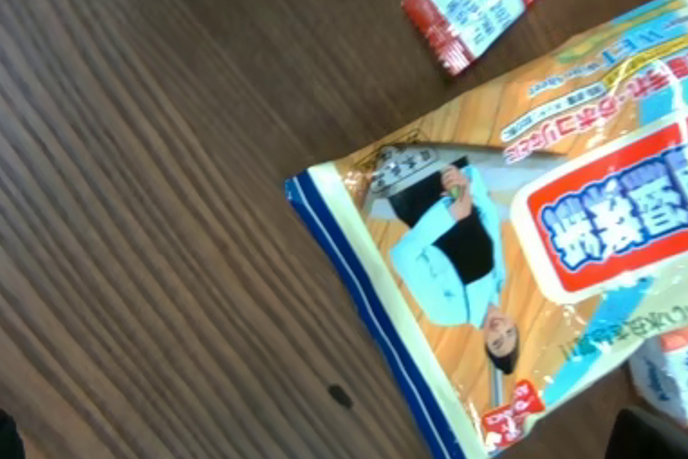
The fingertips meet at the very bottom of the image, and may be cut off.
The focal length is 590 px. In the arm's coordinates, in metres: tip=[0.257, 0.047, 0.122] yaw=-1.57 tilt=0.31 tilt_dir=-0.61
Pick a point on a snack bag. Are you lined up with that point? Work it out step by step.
Snack bag: at (649, 179)
Spot straight below the gripper: (251, 252)
Gap right in the picture ≈ 0.138 m
Gap up in the picture ≈ 0.030 m
Picture right, in the arm's axes = (cos(yaw), sin(yaw)) = (cos(-1.57), sin(-1.57)) = (0.001, -1.000)
Picture up, in the arm's axes = (-sin(yaw), cos(yaw)) = (1.000, 0.001)
Move = gap right × picture right + gap up × picture up = 0.138 × (0.001, -1.000) + 0.030 × (1.000, 0.001) = (0.030, -0.138) m
New position = tip + move = (0.257, 0.047) + (0.030, -0.138) = (0.287, -0.091) m
Distance to move = √(0.030² + (-0.138)²) = 0.141 m
Lined up (within 0.02 m)? 0.141 ≥ 0.02, so no
